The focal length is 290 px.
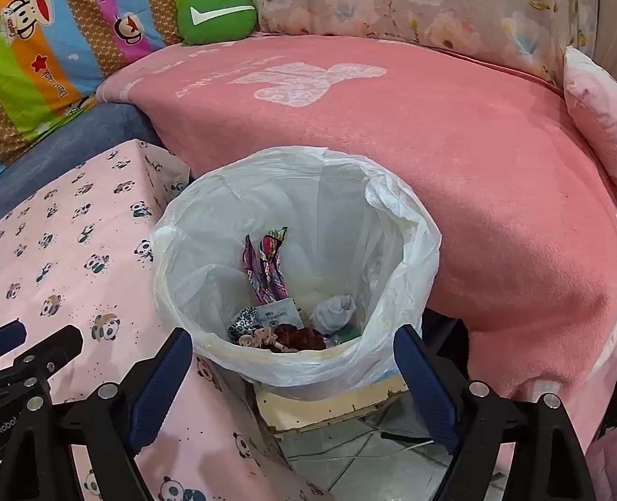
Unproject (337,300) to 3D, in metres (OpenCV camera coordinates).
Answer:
(0.039, 0.068, 0.384)

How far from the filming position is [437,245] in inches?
8.53

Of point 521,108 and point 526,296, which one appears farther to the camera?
point 521,108

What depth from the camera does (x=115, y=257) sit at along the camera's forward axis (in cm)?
25.5

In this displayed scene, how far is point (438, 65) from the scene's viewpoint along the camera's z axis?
0.518m

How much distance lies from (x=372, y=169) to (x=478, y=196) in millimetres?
113

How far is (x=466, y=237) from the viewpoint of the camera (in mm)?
264

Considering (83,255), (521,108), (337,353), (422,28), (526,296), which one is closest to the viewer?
(337,353)

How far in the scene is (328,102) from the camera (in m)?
0.370

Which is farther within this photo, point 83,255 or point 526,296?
point 83,255

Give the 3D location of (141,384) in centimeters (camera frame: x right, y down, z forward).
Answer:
(-4.7, 3.8, 6.6)

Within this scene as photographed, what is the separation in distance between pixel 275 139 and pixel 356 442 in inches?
32.88

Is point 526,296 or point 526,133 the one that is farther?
point 526,133

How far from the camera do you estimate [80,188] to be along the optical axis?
1.180 feet

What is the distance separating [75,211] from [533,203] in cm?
58.5

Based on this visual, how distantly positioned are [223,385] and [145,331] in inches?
3.14

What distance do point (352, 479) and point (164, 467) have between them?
2.531ft

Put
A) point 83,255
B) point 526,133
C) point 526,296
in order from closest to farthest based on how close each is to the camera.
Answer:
point 526,296, point 83,255, point 526,133

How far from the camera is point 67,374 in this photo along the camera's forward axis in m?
0.170

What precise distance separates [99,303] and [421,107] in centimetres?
46.8

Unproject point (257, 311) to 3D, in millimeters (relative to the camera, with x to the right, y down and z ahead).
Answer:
(-70, 83, 383)

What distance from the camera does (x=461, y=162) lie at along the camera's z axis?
27.4cm

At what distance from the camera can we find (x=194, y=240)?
0.289 m
